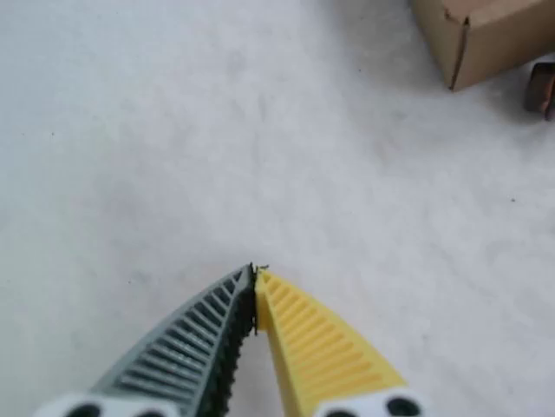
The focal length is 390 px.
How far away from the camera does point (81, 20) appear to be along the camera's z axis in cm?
21.1

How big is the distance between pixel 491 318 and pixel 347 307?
47 millimetres

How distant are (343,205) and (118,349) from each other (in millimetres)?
111

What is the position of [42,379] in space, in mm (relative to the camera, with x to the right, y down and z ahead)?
(-102, 74, 171)

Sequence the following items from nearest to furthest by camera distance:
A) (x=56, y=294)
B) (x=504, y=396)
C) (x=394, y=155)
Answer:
1. (x=504, y=396)
2. (x=394, y=155)
3. (x=56, y=294)

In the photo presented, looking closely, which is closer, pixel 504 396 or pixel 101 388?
pixel 101 388

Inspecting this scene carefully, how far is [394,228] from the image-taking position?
143 millimetres

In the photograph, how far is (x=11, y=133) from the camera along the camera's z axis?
0.683 ft

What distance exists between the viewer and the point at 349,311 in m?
0.142

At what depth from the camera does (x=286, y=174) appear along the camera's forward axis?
0.159m

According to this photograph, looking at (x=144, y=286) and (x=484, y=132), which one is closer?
(x=484, y=132)

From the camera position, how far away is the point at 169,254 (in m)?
0.168

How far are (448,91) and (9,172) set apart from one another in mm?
212

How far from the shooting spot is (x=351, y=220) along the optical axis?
14.8 centimetres

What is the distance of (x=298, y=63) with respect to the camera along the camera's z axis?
0.550ft

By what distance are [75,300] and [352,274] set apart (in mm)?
123

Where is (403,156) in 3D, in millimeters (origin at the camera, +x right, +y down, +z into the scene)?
(47, -20, 147)

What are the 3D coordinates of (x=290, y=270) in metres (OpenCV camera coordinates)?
(0.005, 0.023, 0.151)

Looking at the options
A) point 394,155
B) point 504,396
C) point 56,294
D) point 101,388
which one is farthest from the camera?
point 56,294

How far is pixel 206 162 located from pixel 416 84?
0.091 m

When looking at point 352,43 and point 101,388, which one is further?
point 352,43

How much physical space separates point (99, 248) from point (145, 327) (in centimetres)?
4.3

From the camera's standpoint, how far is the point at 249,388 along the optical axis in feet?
0.475
